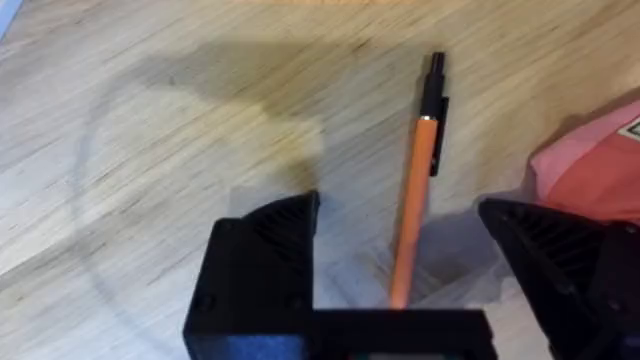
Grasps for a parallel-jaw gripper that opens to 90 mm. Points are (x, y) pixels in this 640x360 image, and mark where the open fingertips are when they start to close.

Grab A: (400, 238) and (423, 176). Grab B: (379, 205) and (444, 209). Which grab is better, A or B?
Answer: B

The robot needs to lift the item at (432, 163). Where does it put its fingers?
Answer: [[388, 188], [438, 198]]

